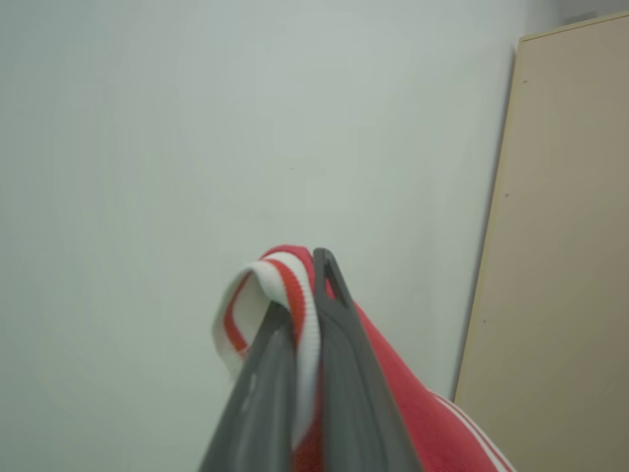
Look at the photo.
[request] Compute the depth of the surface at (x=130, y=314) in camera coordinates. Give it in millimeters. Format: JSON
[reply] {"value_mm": 449}
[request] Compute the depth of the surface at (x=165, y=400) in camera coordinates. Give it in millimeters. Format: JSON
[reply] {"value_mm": 489}
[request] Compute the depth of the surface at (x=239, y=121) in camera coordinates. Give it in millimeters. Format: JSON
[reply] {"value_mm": 518}
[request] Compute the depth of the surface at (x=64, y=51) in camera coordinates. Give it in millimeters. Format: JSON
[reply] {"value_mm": 370}
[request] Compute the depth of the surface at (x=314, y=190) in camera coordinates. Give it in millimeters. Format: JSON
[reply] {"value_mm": 595}
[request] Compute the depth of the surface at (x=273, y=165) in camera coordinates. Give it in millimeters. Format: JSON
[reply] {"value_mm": 558}
